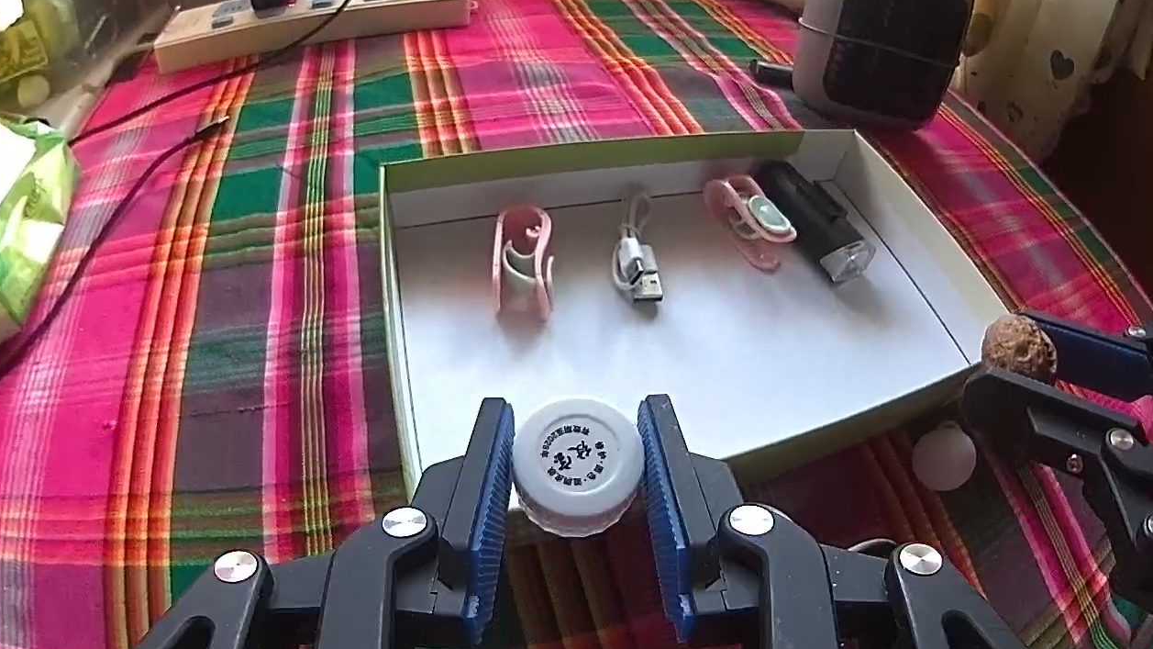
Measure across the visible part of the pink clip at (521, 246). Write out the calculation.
Real span ≈ 4.9 cm
Edge pixels: (521, 204), (522, 325)
Span in the image = √((522 - 521)² + (325 - 204)²) = 121 px
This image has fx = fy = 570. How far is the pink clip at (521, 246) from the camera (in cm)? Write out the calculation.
Distance from the camera = focal length × real span / span in the image = 570 × 4.9 / 121 = 23.1 cm
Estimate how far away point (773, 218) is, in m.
0.232
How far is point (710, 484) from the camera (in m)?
0.089
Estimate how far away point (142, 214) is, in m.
0.230
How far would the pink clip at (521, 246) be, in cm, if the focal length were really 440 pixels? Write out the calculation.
Distance from the camera = focal length × real span / span in the image = 440 × 4.9 / 121 = 17.8 cm
